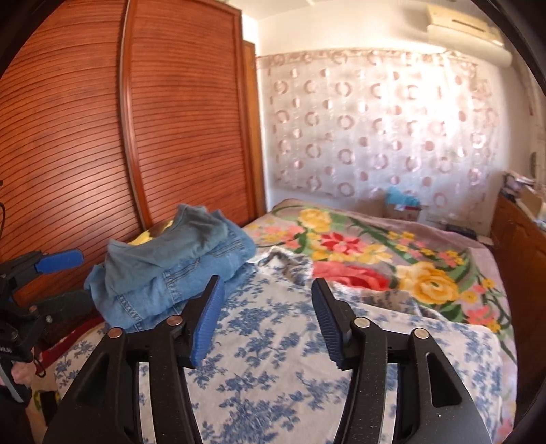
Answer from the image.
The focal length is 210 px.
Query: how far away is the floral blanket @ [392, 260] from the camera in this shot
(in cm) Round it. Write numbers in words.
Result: eighty-four centimetres
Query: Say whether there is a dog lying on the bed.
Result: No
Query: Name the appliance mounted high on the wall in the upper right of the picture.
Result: Air conditioner
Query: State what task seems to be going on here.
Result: Handling or folding laundry on a bed
